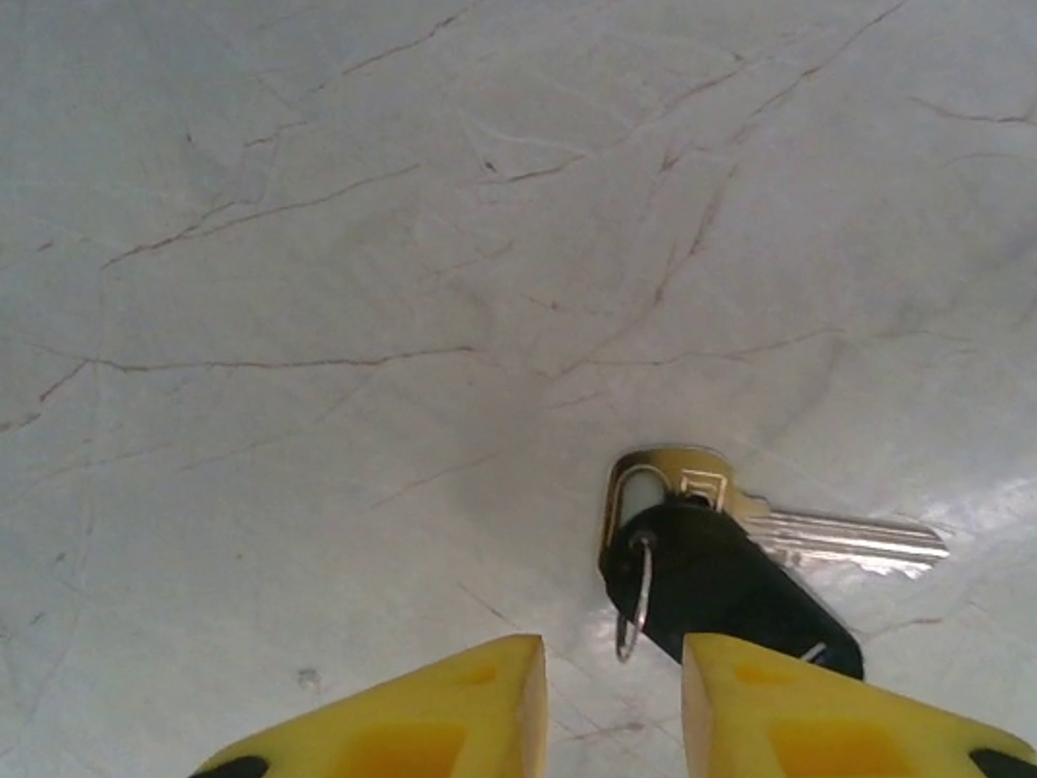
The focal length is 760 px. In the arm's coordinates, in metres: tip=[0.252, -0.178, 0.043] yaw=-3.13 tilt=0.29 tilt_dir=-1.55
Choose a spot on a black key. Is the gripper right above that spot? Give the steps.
Black key: at (716, 583)
Going straight down, the gripper lands at: (613, 596)
Offset right in the picture ≈ 0.016 m
Offset up in the picture ≈ 0.002 m
Picture right, in the arm's axes = (cos(yaw), sin(yaw)) = (cos(-3.13), sin(-3.13)) = (-1.000, -0.012)
Picture up, in the arm's axes = (-sin(yaw), cos(yaw)) = (0.012, -1.000)
Move = offset right × picture right + offset up × picture up = 0.016 × (-1.000, -0.012) + 0.002 × (0.012, -1.000) = (-0.016, -0.002) m
New position = tip + move = (0.252, -0.178) + (-0.016, -0.002) = (0.236, -0.180) m
Length of the move = √((-0.016)² + (-0.002)²) = 0.016 m
Lined up (within 0.02 m)? 0.016 < 0.02, so yes
